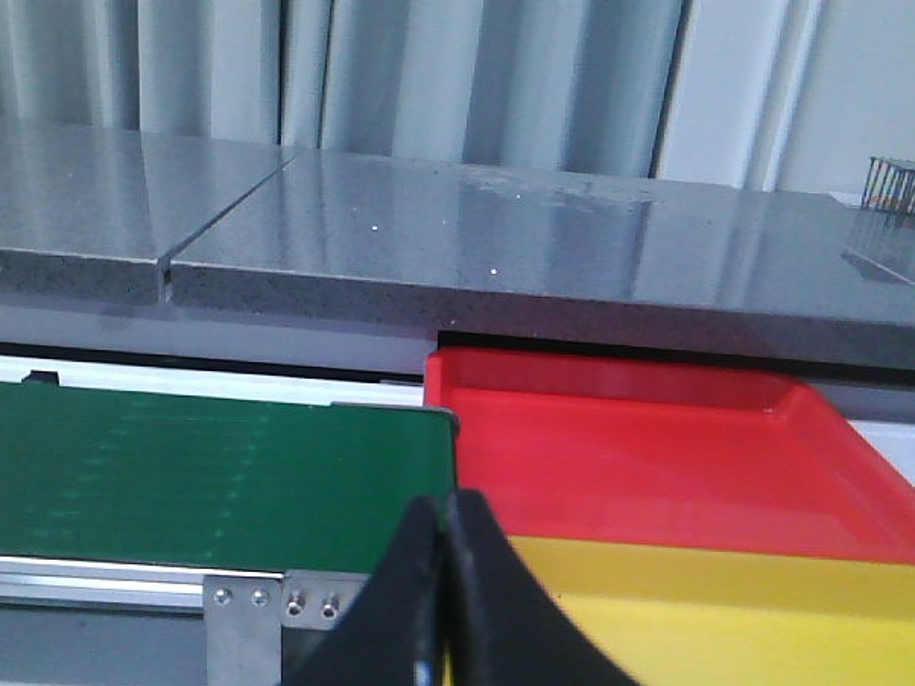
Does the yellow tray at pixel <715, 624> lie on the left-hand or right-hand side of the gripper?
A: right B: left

A: right

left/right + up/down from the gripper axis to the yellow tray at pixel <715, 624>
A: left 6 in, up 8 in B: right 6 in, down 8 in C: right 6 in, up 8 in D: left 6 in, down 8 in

B: right 6 in, down 8 in

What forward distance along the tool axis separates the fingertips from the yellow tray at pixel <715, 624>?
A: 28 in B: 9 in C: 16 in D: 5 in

B: 9 in

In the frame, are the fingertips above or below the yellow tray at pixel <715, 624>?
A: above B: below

A: above

